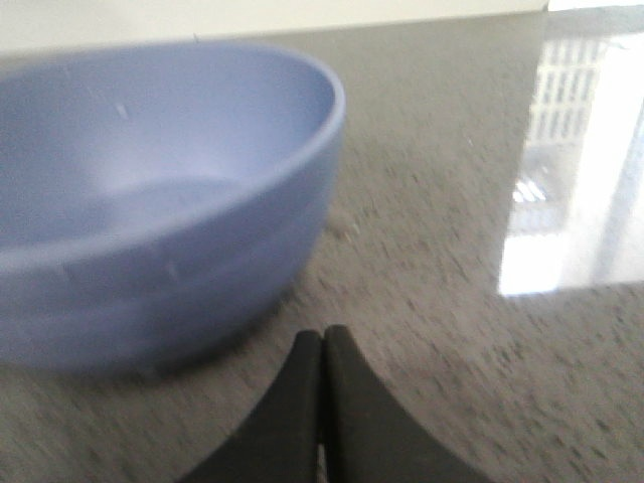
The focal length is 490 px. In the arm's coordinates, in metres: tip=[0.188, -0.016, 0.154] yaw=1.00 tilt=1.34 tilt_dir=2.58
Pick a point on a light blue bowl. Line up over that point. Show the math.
Light blue bowl: at (168, 170)
Spot straight below the gripper: (339, 455)
Offset right in the picture ≈ -0.074 m
Offset up in the picture ≈ 0.133 m
Picture right, in the arm's axes = (cos(yaw), sin(yaw)) = (cos(1.00), sin(1.00)) = (0.540, 0.841)
Picture up, in the arm's axes = (-sin(yaw), cos(yaw)) = (-0.841, 0.540)
Move = offset right * picture right + offset up * picture up = -0.074 * (0.540, 0.841) + 0.133 * (-0.841, 0.540) = (-0.152, 0.010) m
New position = tip + move = (0.188, -0.016) + (-0.152, 0.010) = (0.036, -0.006) m
Distance to move = sqrt((-0.152)^2 + 0.010^2) = 0.152 m
Lined up to begin with (within 0.02 m)? 0.152 >= 0.02, so no
